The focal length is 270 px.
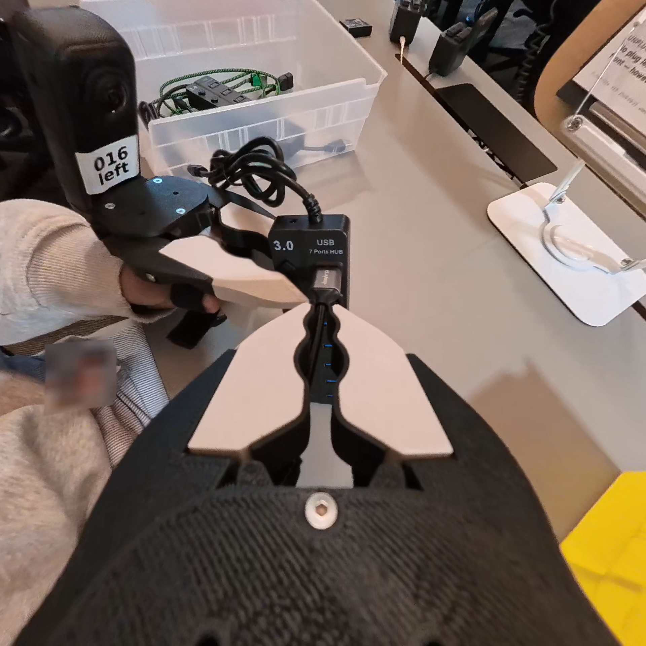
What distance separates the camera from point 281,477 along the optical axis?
24.0cm

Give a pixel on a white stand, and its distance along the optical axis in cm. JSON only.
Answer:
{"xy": [559, 251], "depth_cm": 39.0}

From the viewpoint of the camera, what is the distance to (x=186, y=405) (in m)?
0.075

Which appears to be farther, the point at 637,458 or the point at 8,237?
the point at 637,458

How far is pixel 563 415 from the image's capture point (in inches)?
12.01

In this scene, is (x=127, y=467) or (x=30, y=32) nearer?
(x=127, y=467)

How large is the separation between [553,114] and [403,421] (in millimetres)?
405

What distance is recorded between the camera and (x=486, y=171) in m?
0.449

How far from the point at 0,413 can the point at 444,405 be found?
36.6cm

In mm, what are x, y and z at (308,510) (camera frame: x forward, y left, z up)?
(51, 3, -35)

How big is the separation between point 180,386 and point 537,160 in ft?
2.162

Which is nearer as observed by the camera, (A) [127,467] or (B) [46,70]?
(A) [127,467]

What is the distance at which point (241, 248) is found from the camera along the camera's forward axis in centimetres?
20.7

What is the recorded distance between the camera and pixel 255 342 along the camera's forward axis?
10.0 cm

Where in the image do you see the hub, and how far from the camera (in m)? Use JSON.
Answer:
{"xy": [311, 244], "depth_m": 0.152}

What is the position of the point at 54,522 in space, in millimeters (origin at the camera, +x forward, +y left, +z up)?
(193, 191, -142)

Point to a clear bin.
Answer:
[349, 98]

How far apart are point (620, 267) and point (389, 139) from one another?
15.34 inches

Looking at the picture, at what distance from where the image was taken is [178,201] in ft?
0.611

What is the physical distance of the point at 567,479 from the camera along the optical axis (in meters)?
0.278
